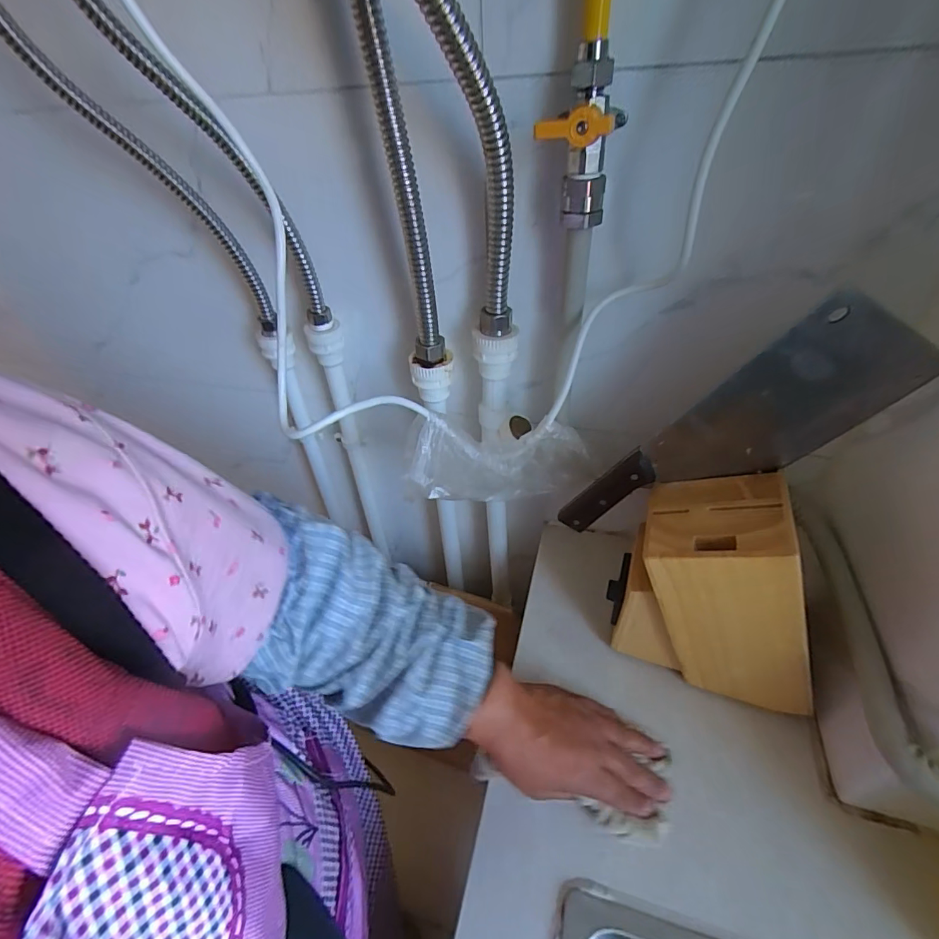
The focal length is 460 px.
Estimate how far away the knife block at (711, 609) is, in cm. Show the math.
Opposite edges: (776, 472), (776, 712)
Actual size ≈ 21.0 cm
Size in pixels = 712 - 472 = 240 px
Distance = focal length · actual size / size in pixels = 460 · 21.0 / 240 = 40.2 cm
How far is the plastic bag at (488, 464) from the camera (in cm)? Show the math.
Opposite edges: (413, 455), (591, 463)
Actual size ≈ 17.4 cm
Size in pixels = √((591 - 413)² + (463 - 455)²) = 178 px
Distance = focal length · actual size / size in pixels = 460 · 17.4 / 178 = 45.0 cm
